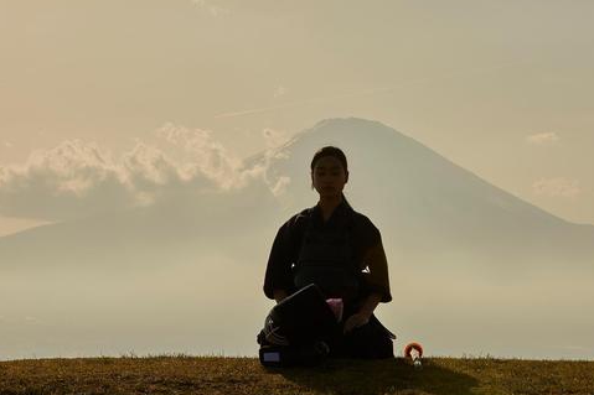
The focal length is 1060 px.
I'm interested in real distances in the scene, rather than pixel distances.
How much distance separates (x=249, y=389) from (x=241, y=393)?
0.53 feet

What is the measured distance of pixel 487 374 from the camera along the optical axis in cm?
1201

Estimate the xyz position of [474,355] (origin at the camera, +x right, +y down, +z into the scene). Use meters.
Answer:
(2.34, 2.10, 14.01)

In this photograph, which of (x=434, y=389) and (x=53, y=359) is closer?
(x=434, y=389)

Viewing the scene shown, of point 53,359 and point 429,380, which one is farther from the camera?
point 53,359

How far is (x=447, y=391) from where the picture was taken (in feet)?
36.3

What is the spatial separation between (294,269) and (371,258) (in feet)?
3.11

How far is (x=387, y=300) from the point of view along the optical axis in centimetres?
1292

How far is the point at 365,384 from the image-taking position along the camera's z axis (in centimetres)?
1123

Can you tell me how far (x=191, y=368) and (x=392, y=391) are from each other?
2.64 metres

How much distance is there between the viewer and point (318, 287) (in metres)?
11.9

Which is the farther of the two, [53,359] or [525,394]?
[53,359]

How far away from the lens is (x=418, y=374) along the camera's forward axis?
1184 centimetres

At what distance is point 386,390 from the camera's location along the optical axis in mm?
11030

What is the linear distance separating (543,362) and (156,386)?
498 centimetres

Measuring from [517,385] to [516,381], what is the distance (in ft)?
0.67

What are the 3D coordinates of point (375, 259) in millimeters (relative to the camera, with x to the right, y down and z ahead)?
(931, 739, 12636)

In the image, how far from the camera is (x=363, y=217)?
12.8 meters

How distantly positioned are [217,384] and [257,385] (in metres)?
0.42

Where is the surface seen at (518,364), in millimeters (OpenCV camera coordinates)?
(2689, 2029, 12822)

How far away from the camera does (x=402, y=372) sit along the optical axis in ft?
39.0
